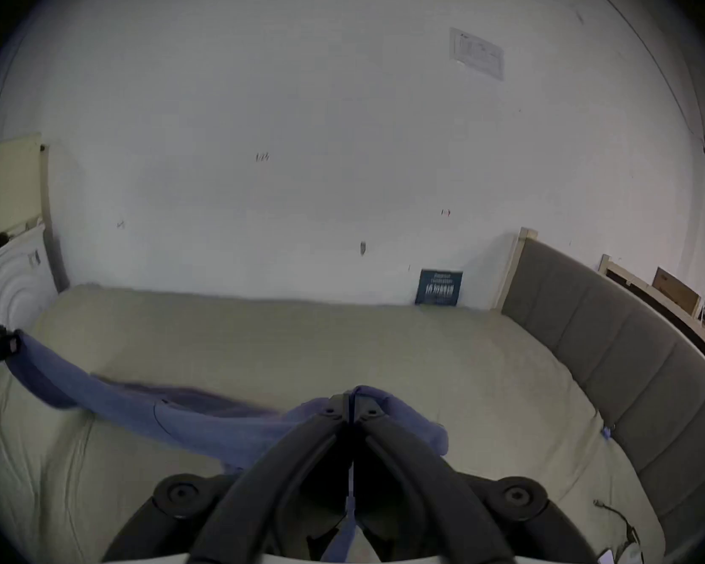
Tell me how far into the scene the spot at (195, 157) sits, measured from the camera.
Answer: 61.0 centimeters
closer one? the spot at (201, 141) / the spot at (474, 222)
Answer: The spot at (201, 141)
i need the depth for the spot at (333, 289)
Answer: 84.2 centimeters
